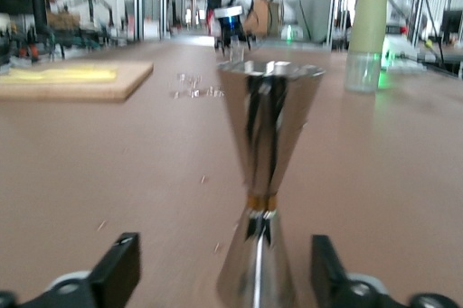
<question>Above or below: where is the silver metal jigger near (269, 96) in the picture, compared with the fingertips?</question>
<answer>above</answer>
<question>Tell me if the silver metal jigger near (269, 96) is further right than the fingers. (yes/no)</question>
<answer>yes</answer>
